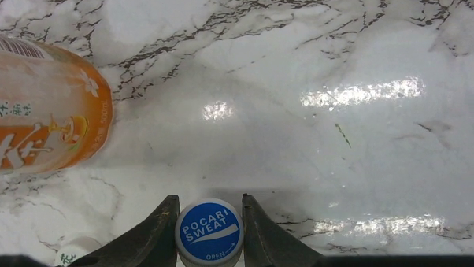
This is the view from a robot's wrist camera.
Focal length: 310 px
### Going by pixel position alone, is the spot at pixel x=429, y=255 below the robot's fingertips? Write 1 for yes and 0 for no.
1

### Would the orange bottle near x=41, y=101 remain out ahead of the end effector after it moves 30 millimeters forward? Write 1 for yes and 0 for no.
0

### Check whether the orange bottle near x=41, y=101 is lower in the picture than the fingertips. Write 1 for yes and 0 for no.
0

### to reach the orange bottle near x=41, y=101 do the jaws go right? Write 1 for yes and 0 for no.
0

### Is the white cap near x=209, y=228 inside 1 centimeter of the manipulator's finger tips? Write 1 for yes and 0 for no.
0

